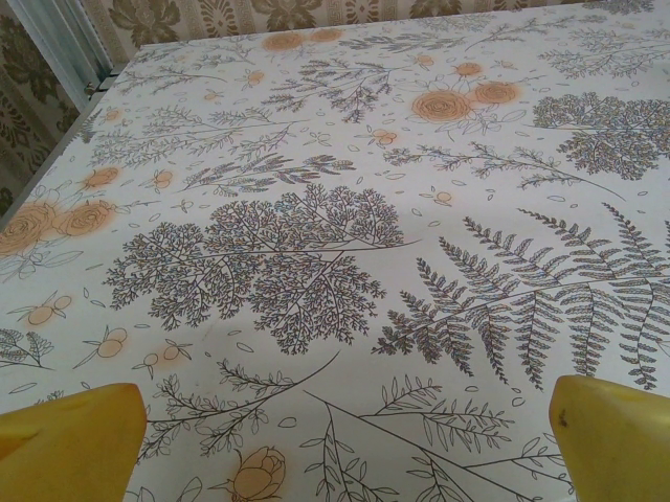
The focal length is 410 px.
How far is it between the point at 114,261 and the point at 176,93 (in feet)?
0.59

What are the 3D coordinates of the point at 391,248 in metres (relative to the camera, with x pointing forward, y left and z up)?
(0.207, -0.026, 0.002)

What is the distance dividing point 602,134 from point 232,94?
0.26 m

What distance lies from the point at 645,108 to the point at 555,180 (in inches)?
3.90

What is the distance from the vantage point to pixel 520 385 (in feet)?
0.51

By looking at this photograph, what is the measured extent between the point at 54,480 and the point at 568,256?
0.20m

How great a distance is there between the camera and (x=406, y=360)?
167mm

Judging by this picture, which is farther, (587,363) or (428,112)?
(428,112)

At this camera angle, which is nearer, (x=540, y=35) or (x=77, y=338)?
(x=77, y=338)

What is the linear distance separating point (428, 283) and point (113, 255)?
0.555ft

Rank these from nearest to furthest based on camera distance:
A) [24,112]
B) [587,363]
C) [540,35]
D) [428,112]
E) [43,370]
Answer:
[587,363] < [43,370] < [428,112] < [540,35] < [24,112]

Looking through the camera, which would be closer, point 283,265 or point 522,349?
point 522,349

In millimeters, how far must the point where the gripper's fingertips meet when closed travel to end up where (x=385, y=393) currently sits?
71

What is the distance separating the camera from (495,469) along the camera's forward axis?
0.14 meters

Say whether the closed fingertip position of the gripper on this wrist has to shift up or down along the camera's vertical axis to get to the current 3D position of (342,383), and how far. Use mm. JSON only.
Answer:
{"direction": "down", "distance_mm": 19}

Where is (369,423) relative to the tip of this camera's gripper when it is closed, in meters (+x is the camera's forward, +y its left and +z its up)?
(0.059, -0.010, -0.030)

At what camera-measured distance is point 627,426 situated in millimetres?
70

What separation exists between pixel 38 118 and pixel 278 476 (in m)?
0.40

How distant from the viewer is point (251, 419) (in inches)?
6.22

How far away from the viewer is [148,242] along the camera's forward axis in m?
0.23

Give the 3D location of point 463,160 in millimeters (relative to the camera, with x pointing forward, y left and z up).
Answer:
(245, -75, 55)

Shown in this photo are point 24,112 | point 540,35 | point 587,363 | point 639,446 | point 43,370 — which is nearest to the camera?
point 639,446

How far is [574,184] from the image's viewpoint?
22.3cm

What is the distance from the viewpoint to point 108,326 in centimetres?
19.3

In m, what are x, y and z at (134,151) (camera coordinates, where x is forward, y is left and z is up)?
(0.286, 0.144, 0.071)

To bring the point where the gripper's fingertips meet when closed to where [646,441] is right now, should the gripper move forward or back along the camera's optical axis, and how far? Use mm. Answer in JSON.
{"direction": "back", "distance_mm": 28}

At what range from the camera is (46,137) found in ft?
1.26
